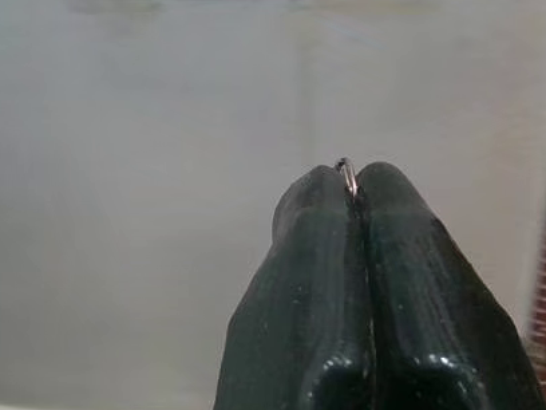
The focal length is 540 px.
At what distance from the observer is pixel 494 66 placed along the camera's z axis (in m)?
0.58

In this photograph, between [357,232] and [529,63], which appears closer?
[357,232]

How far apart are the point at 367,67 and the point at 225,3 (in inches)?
6.98

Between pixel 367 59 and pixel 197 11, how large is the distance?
20.4 centimetres

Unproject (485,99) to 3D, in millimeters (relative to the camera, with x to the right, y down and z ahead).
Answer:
(244, -120, 604)

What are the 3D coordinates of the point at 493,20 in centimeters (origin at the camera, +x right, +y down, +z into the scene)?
(23.6, -19.6, 55.6)

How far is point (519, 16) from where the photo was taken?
54.9 cm

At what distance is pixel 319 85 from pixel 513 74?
0.721ft

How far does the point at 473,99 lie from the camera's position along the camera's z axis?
1.992ft

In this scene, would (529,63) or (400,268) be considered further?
(529,63)

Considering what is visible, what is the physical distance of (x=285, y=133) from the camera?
680mm

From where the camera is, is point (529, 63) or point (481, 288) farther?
point (529, 63)

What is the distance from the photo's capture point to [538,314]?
28.98 inches

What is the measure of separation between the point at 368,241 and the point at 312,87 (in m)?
0.58

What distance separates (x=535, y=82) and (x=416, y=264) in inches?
23.75

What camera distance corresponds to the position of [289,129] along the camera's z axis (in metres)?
0.68

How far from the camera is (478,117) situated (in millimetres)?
618

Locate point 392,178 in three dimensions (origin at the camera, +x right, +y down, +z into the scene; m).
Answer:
(0.019, -0.004, 0.087)

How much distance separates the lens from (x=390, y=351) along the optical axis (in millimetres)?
61

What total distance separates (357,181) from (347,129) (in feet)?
1.90

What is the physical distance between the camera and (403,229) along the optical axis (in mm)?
72
